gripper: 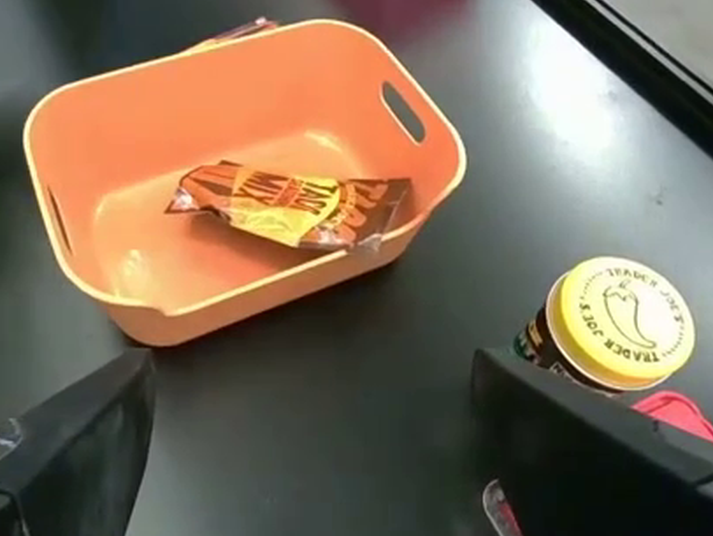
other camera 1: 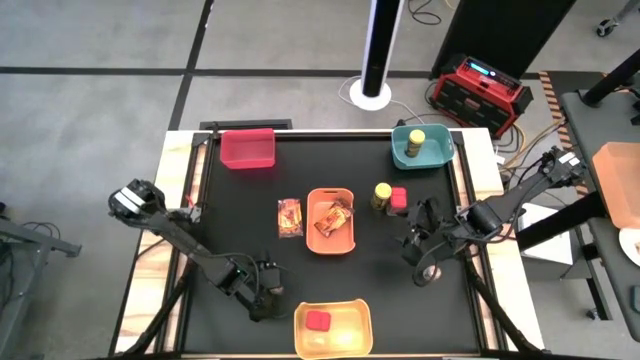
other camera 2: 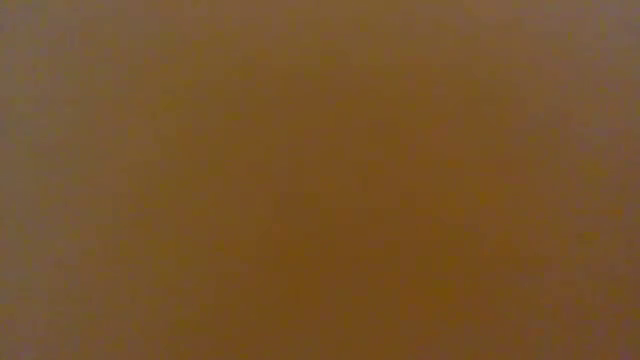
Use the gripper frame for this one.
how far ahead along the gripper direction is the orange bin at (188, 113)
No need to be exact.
About 0.26 m
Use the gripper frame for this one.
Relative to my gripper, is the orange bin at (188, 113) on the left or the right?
Left
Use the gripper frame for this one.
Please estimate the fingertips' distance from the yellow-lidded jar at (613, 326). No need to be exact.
About 0.14 m
